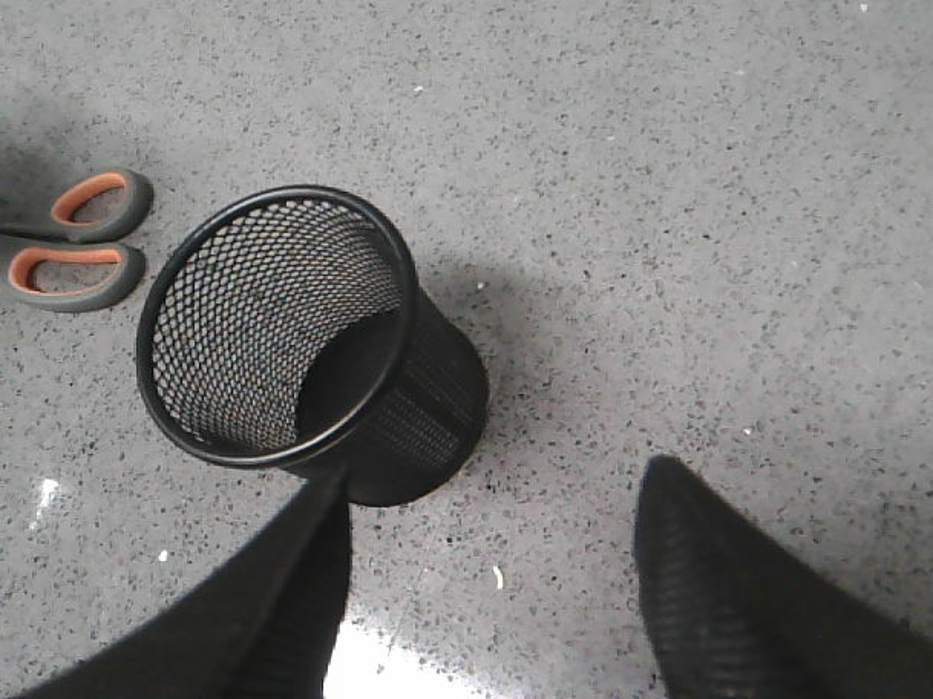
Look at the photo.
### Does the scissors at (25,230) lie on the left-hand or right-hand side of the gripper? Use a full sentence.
Relative to my fingers, the scissors at (25,230) is on my left.

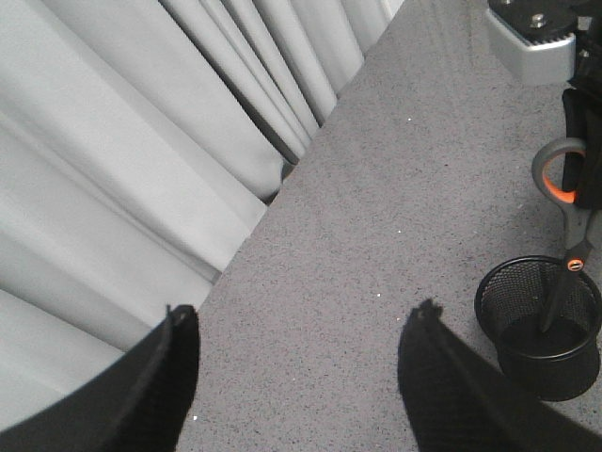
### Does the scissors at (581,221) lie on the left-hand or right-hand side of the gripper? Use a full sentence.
Relative to my fingers, the scissors at (581,221) is on my right.

